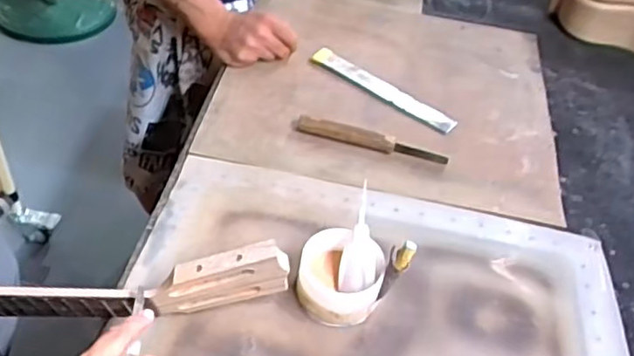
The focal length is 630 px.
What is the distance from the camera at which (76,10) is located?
7.107 ft

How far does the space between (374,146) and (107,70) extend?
52.74 inches

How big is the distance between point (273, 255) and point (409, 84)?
0.435 meters

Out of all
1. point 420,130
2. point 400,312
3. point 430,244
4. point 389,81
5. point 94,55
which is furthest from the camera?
point 94,55

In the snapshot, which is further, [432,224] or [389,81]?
[389,81]

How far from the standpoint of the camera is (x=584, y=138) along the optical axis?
85.0cm

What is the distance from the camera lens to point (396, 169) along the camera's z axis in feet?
2.535

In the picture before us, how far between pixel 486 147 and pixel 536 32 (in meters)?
0.308

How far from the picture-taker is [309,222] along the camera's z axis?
0.706 meters

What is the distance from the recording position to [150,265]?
2.125 feet

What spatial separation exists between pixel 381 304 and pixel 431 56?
44.8cm

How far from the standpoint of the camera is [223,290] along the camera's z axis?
1.924 feet

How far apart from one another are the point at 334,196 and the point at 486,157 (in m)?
0.216

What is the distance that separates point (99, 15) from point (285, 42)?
61.73 inches

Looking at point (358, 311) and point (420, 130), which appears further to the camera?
point (420, 130)

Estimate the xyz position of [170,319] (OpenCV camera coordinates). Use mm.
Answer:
(-140, 136, 607)

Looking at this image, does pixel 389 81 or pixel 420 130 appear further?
pixel 389 81

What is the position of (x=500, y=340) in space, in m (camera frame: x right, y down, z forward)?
(0.182, 0.161, 0.629)

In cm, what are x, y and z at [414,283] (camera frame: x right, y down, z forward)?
(10.1, 11.0, 66.1)

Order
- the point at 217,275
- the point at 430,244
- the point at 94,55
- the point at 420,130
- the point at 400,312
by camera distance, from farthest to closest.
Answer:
the point at 94,55 → the point at 420,130 → the point at 430,244 → the point at 400,312 → the point at 217,275

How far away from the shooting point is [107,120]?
1.727 meters

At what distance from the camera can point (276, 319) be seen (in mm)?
621

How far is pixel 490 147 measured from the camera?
82.6 cm
